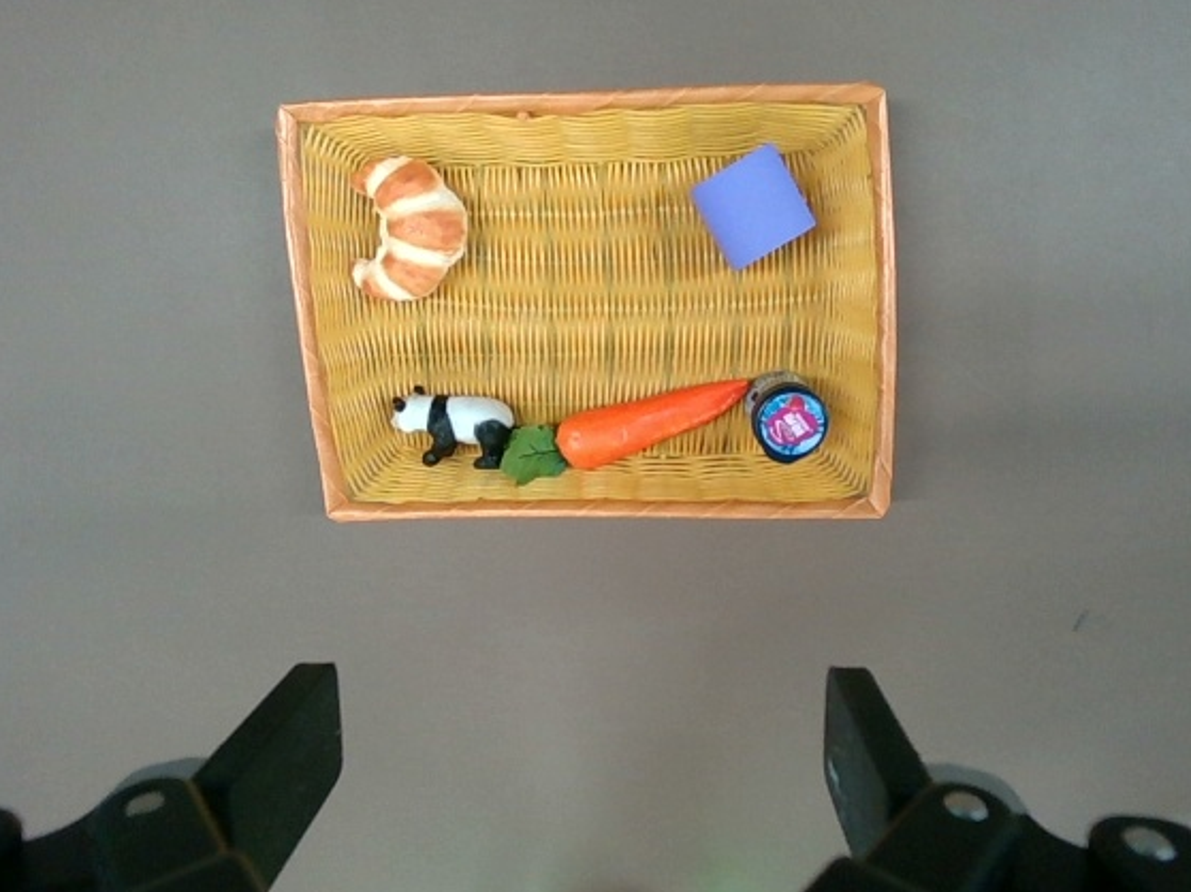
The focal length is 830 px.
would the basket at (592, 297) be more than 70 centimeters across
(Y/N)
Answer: N
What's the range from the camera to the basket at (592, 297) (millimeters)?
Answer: 604 millimeters
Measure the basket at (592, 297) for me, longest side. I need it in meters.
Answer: 0.400 meters
